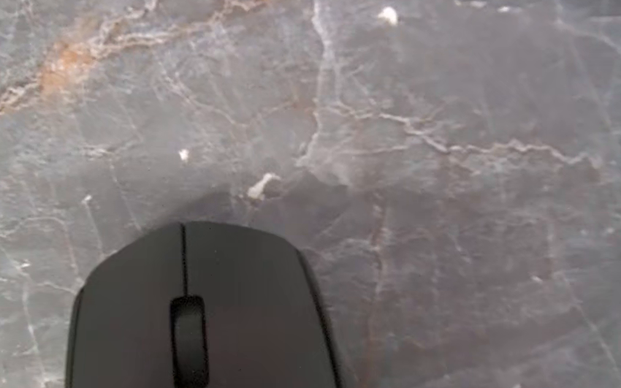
What's the camera depth reading for the spot at pixel 207,374? [centimetres] Reply in plain English. Answer: The spot at pixel 207,374 has a depth from the camera of 8.7 cm.
distance the spot at pixel 207,374 and the spot at pixel 608,63
[centimetres] Reply in plain English. Answer: The direct distance between the spot at pixel 207,374 and the spot at pixel 608,63 works out to 11.0 cm.
Where along the depth axis is the spot at pixel 410,373, counting from the camera? [centimetres] Reply in plain English. Answer: The camera depth at the spot at pixel 410,373 is 11.5 cm.
Estimate depth: the spot at pixel 490,362. [centimetres] Reply in plain English. Answer: From the viewpoint of this photo, the spot at pixel 490,362 is 11.6 cm away.
How far back from the lens is the spot at pixel 76,214? [centimetres] Reply in plain English. Answer: The estimated depth of the spot at pixel 76,214 from the camera is 11.5 cm.
Please report the distance between the lens and the spot at pixel 272,159. [centimetres] Reply in plain English. Answer: The z-distance from the camera to the spot at pixel 272,159 is 11.9 cm.
How far is the spot at pixel 490,362 away from the spot at pixel 410,373? [centimetres] Reply in plain English. Answer: A string stretched from the spot at pixel 490,362 to the spot at pixel 410,373 would measure 1.8 cm.
